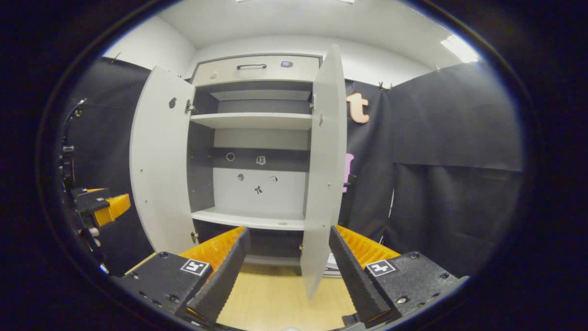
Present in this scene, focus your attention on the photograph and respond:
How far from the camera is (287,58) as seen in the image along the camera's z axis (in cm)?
47.3

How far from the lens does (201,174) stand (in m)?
0.653

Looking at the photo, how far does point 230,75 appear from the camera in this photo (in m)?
0.457

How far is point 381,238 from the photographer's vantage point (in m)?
1.070

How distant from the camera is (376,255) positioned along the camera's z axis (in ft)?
0.265

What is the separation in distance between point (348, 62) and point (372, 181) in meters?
1.109

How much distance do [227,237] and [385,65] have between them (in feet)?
5.602

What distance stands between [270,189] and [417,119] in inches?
45.98

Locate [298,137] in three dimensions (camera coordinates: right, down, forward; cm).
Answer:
(2.5, -16.9, 81.6)

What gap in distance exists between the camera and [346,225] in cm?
103.3

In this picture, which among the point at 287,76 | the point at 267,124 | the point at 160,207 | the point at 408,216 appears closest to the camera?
the point at 160,207

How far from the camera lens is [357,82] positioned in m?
1.001

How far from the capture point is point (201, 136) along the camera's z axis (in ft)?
2.029

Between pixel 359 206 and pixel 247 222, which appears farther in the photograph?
pixel 359 206

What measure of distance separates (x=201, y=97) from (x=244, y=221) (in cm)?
63.4

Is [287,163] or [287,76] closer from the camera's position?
[287,76]

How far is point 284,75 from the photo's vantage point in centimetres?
47.7

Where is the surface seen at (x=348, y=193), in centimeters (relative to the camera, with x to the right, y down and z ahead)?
(38.0, 21.6, 102.6)

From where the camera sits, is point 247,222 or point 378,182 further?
point 378,182

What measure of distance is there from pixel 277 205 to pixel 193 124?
0.637 meters

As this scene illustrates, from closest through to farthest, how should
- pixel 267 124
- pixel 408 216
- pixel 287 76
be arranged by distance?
pixel 287 76 → pixel 267 124 → pixel 408 216

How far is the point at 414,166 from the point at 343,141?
100.4 centimetres

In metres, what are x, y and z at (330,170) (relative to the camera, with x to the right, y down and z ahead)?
(0.070, 0.010, 0.293)
